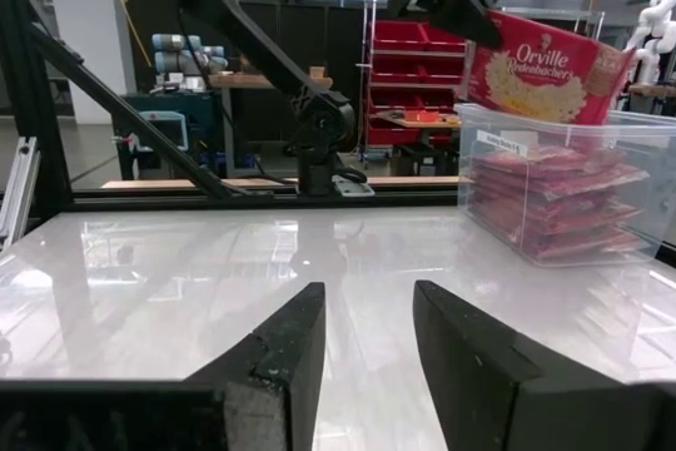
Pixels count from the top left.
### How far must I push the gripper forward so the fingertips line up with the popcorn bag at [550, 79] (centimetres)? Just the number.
33.3

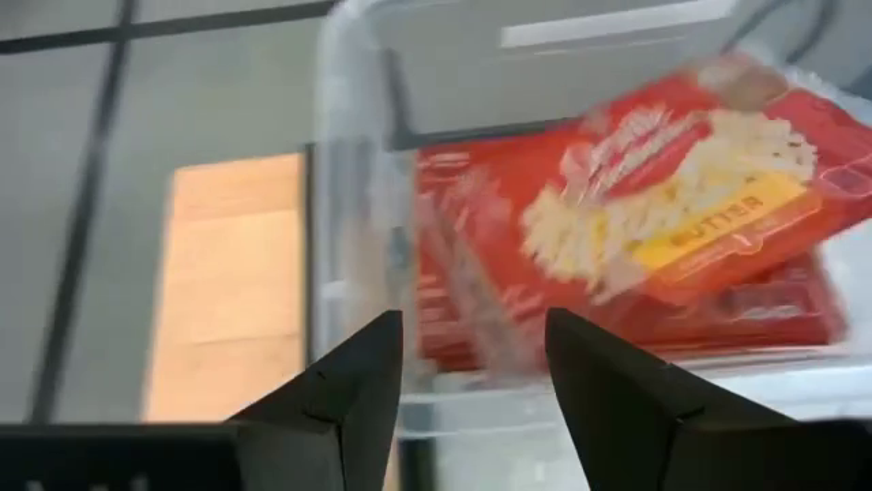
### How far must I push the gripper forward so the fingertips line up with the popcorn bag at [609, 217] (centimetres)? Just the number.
9.0

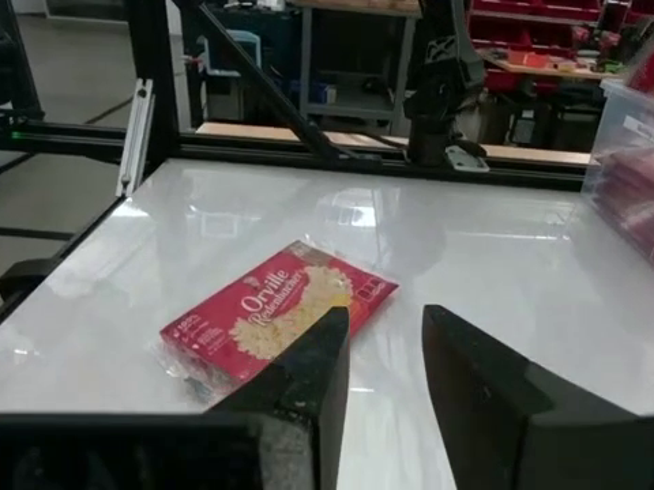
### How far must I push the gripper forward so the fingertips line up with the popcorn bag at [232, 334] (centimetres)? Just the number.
16.3

